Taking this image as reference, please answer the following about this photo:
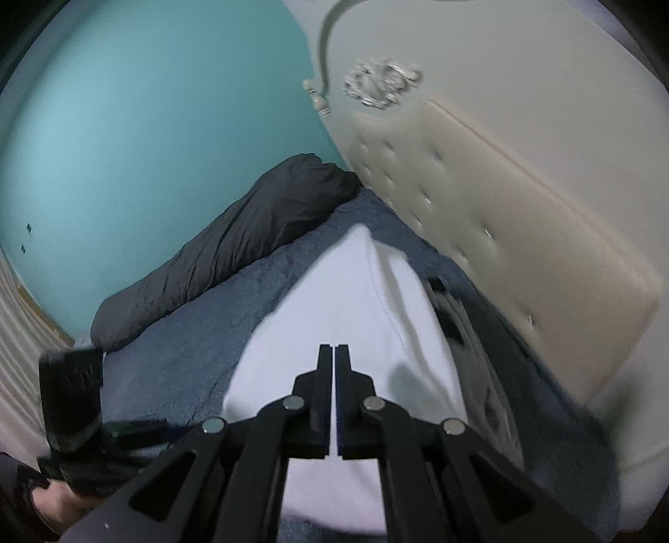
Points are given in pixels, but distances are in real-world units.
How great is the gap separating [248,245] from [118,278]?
1043mm

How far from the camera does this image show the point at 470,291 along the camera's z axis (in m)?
0.44

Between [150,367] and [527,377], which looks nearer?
[527,377]

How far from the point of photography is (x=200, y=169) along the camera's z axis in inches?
41.06

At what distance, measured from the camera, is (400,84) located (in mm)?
309

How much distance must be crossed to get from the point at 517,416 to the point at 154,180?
1562 mm

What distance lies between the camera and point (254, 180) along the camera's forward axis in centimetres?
114.7

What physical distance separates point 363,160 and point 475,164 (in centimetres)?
56.9

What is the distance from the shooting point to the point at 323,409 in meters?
0.08

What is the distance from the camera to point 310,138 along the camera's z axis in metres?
1.09

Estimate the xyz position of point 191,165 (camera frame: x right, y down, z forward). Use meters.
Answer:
(-0.697, -0.582, 1.018)

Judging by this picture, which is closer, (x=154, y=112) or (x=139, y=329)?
(x=154, y=112)

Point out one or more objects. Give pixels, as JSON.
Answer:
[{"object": "white garment", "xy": [356, 313]}]

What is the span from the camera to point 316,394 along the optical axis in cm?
8.5

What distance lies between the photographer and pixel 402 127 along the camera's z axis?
1.290 feet

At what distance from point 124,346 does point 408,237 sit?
5.059 ft

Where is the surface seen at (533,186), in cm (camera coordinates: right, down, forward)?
(20.7, -10.0, 18.8)

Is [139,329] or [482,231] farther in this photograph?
[139,329]
